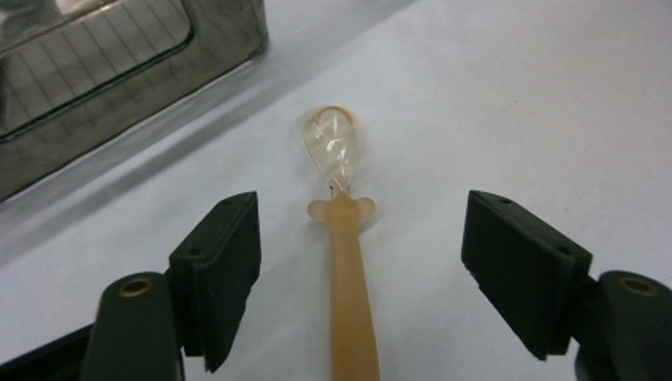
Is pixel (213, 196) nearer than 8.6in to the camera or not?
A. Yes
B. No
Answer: A
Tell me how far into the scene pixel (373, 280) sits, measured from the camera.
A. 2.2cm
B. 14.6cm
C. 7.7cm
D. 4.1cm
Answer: B
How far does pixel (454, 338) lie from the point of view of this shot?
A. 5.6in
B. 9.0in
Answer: A
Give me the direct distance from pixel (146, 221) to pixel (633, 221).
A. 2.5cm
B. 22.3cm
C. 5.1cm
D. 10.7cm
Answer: B
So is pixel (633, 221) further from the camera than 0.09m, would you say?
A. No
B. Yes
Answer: B
